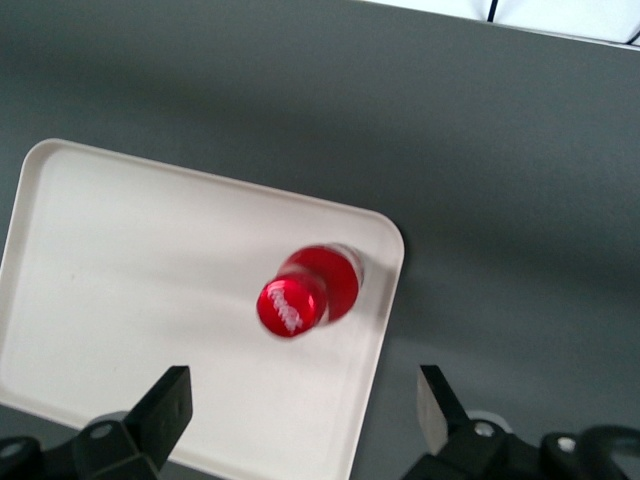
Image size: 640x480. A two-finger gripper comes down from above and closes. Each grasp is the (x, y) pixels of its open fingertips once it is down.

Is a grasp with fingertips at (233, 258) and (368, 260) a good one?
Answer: No

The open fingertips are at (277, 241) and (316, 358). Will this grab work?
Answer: Yes

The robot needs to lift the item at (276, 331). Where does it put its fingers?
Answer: [[277, 254], [342, 323]]

